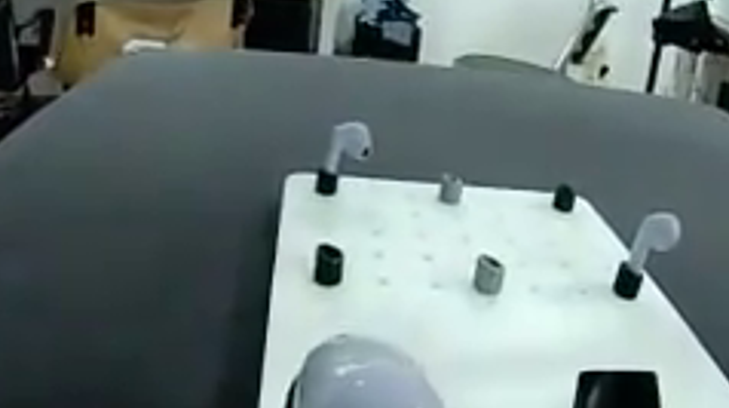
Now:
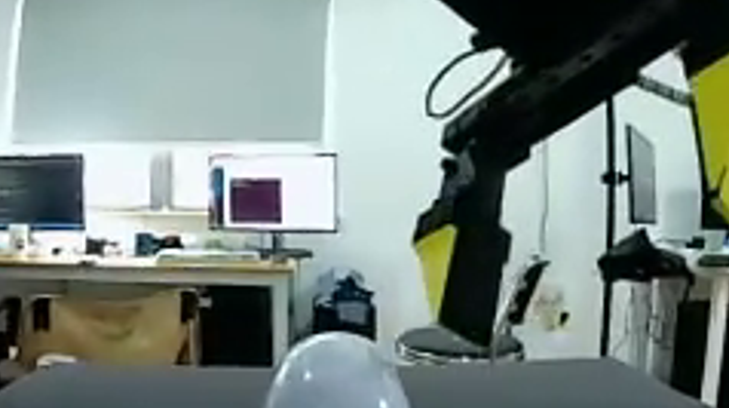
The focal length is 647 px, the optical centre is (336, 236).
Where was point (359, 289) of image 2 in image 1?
[406, 10]
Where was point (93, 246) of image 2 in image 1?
out of view
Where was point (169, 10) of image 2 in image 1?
out of view
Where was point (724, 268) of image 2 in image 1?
out of view
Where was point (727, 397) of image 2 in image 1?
out of view
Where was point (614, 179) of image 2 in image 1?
out of view
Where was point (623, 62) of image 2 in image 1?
moved
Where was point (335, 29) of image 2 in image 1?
out of view
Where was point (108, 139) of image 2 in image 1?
out of view
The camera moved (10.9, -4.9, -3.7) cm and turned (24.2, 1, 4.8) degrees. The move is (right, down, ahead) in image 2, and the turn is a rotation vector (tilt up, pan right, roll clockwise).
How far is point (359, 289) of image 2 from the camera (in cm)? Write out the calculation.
In image 1: (406, 10)
Lens distortion: too large to triangulate
Depth ≈ 260.8 cm
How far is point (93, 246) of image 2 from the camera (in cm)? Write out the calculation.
In image 1: out of view, so can't triangulate
Depth ≈ 248.0 cm
